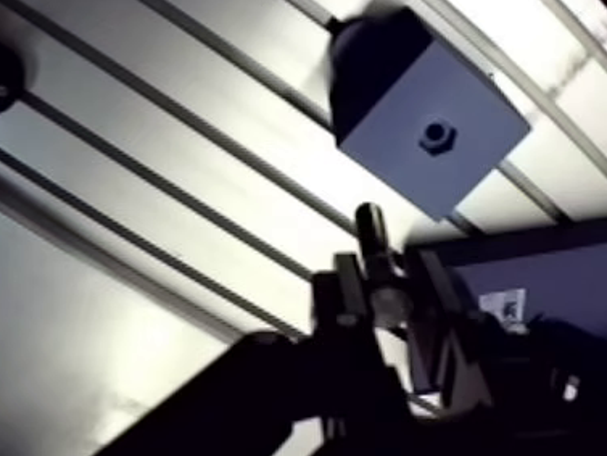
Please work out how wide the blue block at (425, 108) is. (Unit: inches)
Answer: 3.0
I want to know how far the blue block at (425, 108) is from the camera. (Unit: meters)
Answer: 0.297
